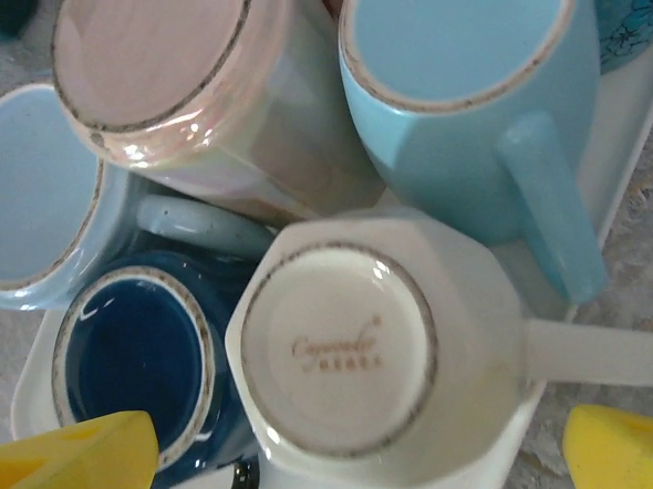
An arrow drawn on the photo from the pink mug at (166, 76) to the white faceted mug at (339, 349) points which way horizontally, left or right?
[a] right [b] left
a
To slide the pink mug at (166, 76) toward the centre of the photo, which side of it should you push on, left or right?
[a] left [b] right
a
